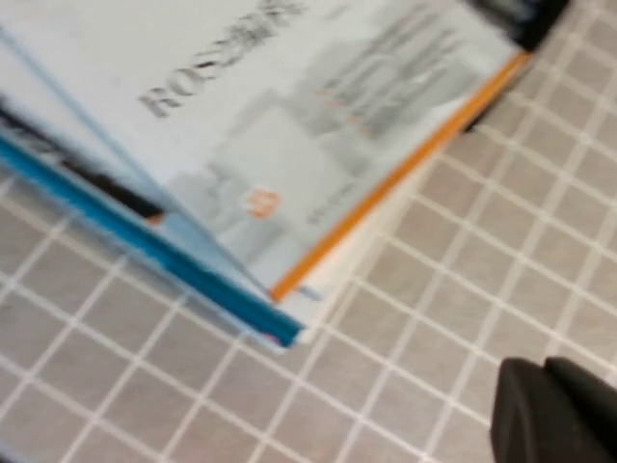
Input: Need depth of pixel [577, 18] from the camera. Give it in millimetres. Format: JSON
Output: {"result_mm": 487}
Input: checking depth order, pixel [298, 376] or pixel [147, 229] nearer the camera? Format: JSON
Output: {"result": "pixel [147, 229]"}
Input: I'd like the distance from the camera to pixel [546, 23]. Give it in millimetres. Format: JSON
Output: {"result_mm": 381}
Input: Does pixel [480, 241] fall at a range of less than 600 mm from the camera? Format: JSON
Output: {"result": true}
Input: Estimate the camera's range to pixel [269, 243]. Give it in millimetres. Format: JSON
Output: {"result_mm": 274}
